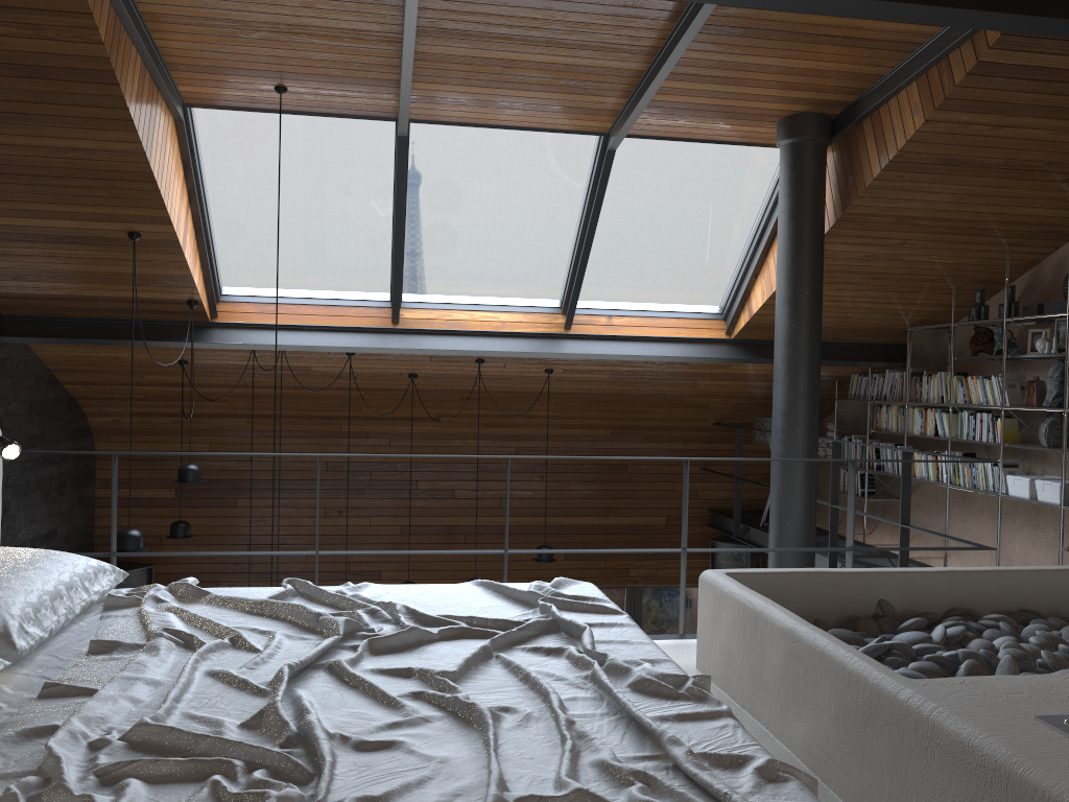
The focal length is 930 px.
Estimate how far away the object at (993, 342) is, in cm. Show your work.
Edge pixels: (969, 341), (1016, 340)
True span: about 32.3 cm
Span in the image = sqrt((1016 - 969)^2 + (341 - 340)^2) = 47 px
Depth = focal length * true span / span in the image = 930 * 32.3 / 47 = 639.1 cm
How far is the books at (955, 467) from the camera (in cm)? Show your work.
Edge pixels: (955, 451), (955, 485)
True span: about 24.4 cm
Span in the image = 485 - 451 = 34 px
Depth = focal length * true span / span in the image = 930 * 24.4 / 34 = 667.4 cm
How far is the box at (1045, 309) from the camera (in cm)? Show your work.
Edge pixels: (1022, 311), (1066, 306)
True span: about 28.4 cm
Span in the image = sqrt((1066 - 1022)^2 + (311 - 306)^2) = 44 px
Depth = focal length * true span / span in the image = 930 * 28.4 / 44 = 600.3 cm
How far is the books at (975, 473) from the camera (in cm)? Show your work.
Edge pixels: (961, 474), (994, 474)
True span: about 23.1 cm
Span in the image = 994 - 961 = 33 px
Depth = focal length * true span / span in the image = 930 * 23.1 / 33 = 651.0 cm
